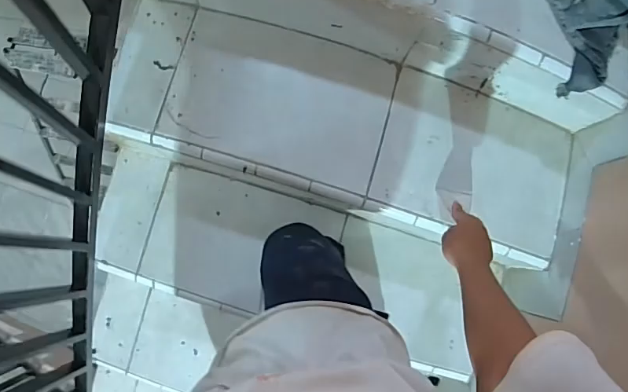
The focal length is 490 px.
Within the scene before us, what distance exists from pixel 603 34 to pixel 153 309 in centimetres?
116.6

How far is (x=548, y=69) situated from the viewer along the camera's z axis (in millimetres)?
726

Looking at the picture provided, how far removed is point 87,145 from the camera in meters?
0.71

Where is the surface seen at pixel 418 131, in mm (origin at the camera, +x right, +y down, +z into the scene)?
(191, -117, 863)

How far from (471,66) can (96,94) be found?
0.63 m

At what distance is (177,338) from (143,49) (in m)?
0.70

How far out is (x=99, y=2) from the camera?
23.95 inches

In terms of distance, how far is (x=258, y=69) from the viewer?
2.816ft

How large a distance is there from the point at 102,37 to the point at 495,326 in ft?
2.14

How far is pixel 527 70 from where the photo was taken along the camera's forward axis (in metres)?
0.75

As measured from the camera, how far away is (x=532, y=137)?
2.917ft

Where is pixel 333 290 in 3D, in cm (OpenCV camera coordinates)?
(2.7, 12.5, 63.9)

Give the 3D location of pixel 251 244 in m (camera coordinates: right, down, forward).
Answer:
(-0.133, 0.102, 1.022)

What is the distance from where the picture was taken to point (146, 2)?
86.1 cm

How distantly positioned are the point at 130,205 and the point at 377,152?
54.2 centimetres

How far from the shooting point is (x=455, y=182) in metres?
0.87

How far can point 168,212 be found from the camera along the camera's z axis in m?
1.00

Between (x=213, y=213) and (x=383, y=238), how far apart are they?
0.37 metres
